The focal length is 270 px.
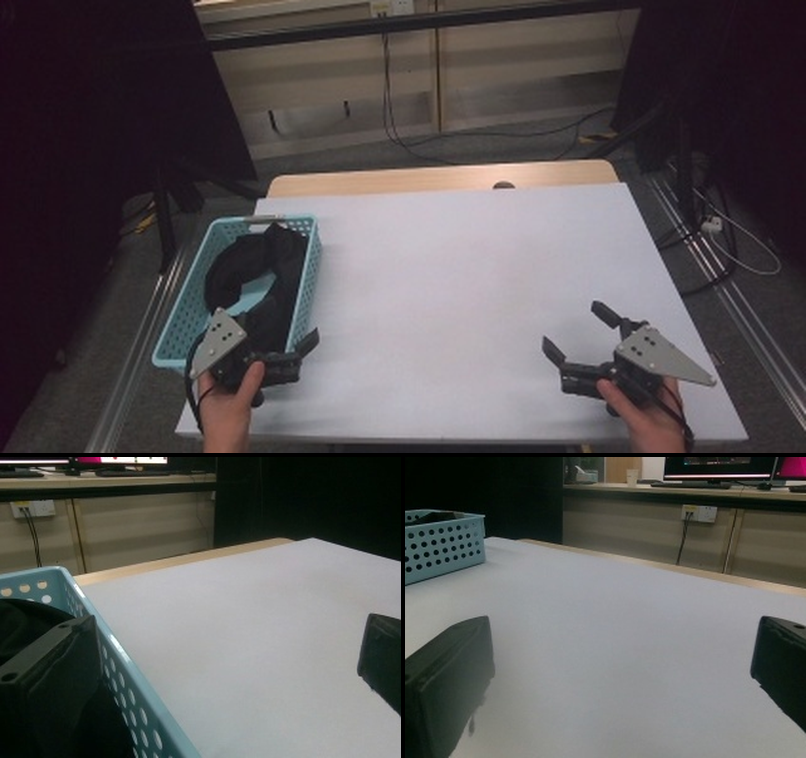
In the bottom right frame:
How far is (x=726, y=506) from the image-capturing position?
4.282 feet

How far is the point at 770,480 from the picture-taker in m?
1.506

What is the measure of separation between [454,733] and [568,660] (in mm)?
183

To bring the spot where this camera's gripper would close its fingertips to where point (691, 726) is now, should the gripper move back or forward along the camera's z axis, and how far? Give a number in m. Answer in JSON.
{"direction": "forward", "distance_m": 0.074}

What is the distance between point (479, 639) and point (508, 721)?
0.438 ft

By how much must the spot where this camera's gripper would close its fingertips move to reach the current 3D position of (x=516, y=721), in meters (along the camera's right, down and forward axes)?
(-0.068, 0.073, 0.075)

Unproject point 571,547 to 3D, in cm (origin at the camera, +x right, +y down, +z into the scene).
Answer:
(-8.6, -14.8, 67.4)

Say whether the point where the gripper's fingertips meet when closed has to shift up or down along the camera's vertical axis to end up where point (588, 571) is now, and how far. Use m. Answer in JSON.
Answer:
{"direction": "up", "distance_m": 0.067}

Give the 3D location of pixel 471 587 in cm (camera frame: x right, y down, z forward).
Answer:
(-19.6, -2.9, 39.2)

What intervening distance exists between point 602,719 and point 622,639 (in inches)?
4.08

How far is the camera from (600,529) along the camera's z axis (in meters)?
1.732

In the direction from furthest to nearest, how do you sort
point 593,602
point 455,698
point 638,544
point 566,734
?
point 638,544 → point 593,602 → point 566,734 → point 455,698

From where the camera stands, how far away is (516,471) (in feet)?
3.462

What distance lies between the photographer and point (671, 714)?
19.5 centimetres

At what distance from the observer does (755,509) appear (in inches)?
48.40

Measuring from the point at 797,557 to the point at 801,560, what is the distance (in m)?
0.020

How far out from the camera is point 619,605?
0.350 meters

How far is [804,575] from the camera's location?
131.6 cm

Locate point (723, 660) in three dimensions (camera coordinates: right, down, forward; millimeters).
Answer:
(108, 49, 252)

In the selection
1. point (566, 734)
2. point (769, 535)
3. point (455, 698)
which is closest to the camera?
point (455, 698)

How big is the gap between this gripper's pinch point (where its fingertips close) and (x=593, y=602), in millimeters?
248

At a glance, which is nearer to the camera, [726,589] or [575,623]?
[575,623]

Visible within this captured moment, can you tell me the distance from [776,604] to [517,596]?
34.3 cm

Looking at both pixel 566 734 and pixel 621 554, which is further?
pixel 621 554

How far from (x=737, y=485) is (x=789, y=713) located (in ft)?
5.999

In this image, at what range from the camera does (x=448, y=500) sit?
84.8cm
